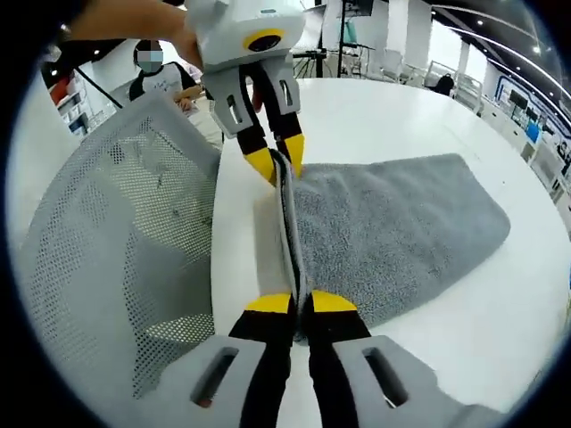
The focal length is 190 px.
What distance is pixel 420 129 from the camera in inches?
13.95

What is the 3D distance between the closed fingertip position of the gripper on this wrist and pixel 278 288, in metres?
0.05

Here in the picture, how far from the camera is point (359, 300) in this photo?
0.470ft

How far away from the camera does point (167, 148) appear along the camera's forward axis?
206mm

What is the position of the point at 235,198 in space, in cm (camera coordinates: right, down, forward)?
(-7.8, -1.3, 23.5)

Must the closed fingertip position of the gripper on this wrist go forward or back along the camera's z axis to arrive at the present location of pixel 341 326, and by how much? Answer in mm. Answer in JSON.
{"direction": "back", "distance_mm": 56}

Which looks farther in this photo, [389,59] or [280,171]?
[389,59]

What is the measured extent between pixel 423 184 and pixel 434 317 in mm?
179

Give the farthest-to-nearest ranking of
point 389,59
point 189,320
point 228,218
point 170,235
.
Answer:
point 389,59 > point 228,218 > point 170,235 > point 189,320

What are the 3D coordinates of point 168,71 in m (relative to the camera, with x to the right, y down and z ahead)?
(-0.776, -0.833, 0.719)

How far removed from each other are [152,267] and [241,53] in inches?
7.85

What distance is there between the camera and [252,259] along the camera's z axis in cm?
18.3

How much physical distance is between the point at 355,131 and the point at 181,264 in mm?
355

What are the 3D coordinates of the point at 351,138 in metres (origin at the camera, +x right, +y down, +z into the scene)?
(0.100, -0.126, 0.314)

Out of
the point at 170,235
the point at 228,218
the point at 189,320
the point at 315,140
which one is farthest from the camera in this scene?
the point at 315,140

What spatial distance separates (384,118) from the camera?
0.38 metres

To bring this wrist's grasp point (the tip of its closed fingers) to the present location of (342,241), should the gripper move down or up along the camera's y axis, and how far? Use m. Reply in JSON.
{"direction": "up", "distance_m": 0.023}

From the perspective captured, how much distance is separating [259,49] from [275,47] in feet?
0.05

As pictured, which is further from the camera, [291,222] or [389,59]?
[389,59]

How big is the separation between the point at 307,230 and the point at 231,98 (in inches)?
5.76

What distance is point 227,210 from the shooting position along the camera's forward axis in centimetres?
22.3

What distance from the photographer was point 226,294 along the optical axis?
0.521ft

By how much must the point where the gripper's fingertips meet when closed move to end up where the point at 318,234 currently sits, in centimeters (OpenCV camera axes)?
(1.1, -2.9, 5.5)

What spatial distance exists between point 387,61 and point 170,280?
12.679 ft

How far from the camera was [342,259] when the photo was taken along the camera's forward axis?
16.7cm

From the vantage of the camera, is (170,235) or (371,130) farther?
(371,130)

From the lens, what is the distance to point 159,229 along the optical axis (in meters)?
0.16
